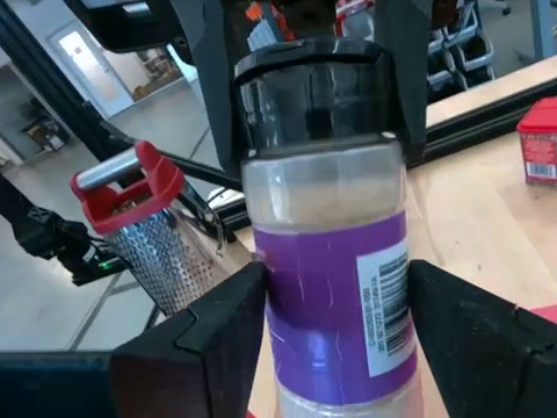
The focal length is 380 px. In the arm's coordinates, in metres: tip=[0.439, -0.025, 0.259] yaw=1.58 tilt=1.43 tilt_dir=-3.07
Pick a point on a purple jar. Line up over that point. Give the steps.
Purple jar: at (325, 279)
Spot straight below the gripper: (334, 274)
Gap right in the image ~ 0.001 m
Gap up in the image ~ -0.016 m
Image right, in the arm's axes = (cos(yaw), sin(yaw)) = (cos(1.58), sin(1.58)) = (-0.009, 1.000)
Image up, in the arm's axes = (-sin(yaw), cos(yaw)) = (-1.000, -0.009)
Move = gap right * image right + gap up * image up = 0.001 * (-0.009, 1.000) + (-0.016) * (-1.000, -0.009) = (0.016, 0.001) m
Target = tip + move = (0.439, -0.025) + (0.016, 0.001) = (0.455, -0.024) m
Length of the move = sqrt(0.016**2 + 0.001**2) = 0.016 m
Lined up already (within 0.02 m)? 0.016 < 0.02, so yes
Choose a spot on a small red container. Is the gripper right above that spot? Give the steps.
Small red container: at (554, 138)
Spot straight below the gripper: (334, 274)
Gap right in the image ~ 0.206 m
Gap up in the image ~ 0.285 m
Image right, in the arm's axes = (cos(yaw), sin(yaw)) = (cos(1.58), sin(1.58)) = (-0.009, 1.000)
Image up, in the arm's axes = (-sin(yaw), cos(yaw)) = (-1.000, -0.009)
Move = gap right * image right + gap up * image up = 0.206 * (-0.009, 1.000) + 0.285 * (-1.000, -0.009) = (-0.287, 0.203) m
Target = tip + move = (0.439, -0.025) + (-0.287, 0.203) = (0.152, 0.178) m
Length of the move = sqrt((-0.287)**2 + 0.203**2) = 0.352 m
Lined up (within 0.02 m)? 0.352 >= 0.02, so no
